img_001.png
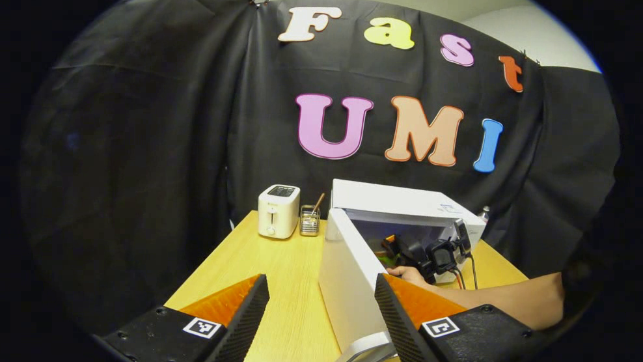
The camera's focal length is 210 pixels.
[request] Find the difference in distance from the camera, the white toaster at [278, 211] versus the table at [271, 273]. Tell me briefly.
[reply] 162 millimeters farther.
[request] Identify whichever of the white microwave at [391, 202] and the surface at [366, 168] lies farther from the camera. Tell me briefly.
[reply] The surface at [366, 168] is further.
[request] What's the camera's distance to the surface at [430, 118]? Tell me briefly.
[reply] I'd say 749 millimeters.
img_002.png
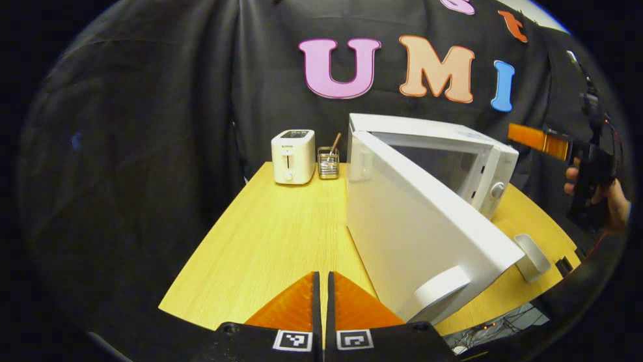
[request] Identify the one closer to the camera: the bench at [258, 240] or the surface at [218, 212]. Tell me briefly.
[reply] The bench at [258, 240] is in front.
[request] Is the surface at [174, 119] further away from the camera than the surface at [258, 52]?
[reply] no
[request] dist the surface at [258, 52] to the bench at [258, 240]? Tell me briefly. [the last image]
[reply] My estimate is 778 millimeters.
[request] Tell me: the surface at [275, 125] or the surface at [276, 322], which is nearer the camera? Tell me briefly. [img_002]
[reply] The nearer one is the surface at [276, 322].
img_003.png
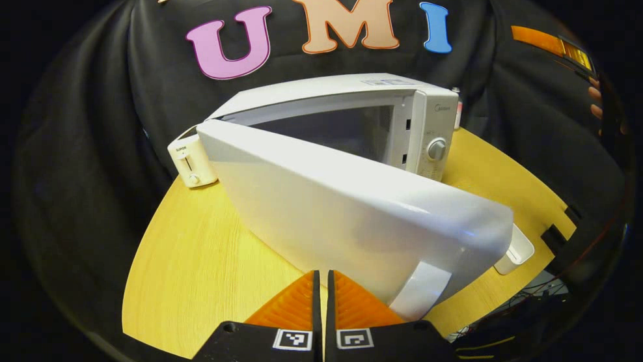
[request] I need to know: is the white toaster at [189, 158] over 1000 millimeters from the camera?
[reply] no
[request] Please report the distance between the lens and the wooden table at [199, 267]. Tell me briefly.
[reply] I'd say 306 millimeters.
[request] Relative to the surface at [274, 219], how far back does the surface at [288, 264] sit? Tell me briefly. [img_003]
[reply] By about 91 millimeters.
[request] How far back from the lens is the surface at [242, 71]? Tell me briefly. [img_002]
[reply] 684 millimeters.
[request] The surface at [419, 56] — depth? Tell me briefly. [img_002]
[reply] Around 596 millimeters.
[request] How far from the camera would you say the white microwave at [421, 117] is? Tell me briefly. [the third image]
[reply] Its depth is about 281 millimeters.
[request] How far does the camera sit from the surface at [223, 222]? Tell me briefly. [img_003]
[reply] I'd say 404 millimeters.
